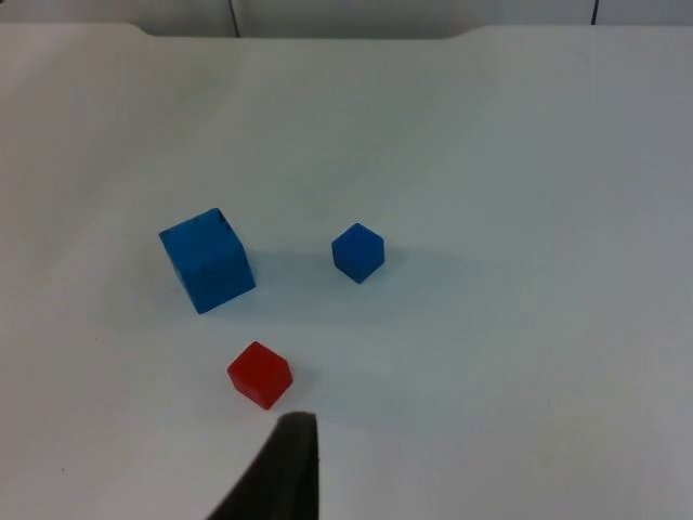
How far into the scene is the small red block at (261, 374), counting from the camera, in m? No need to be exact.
0.43
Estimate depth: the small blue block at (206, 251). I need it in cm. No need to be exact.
48
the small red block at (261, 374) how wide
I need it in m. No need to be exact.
0.04
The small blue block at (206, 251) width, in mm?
50
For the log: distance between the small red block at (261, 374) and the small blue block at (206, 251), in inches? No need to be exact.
4
